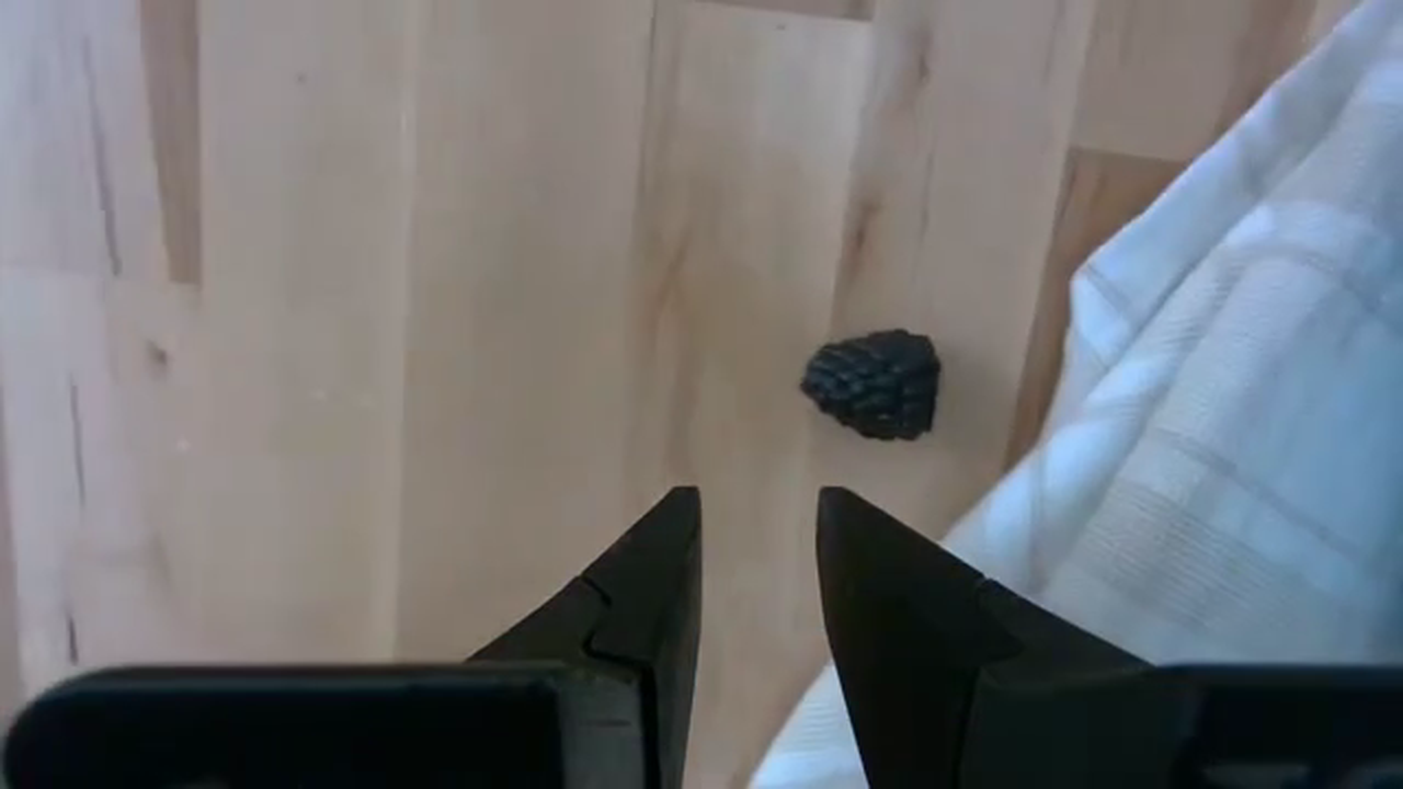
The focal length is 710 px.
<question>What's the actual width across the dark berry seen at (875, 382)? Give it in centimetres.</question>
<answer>It measures about 2.8 centimetres.</answer>
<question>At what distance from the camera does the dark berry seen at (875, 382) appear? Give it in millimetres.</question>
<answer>Approximately 142 millimetres.</answer>
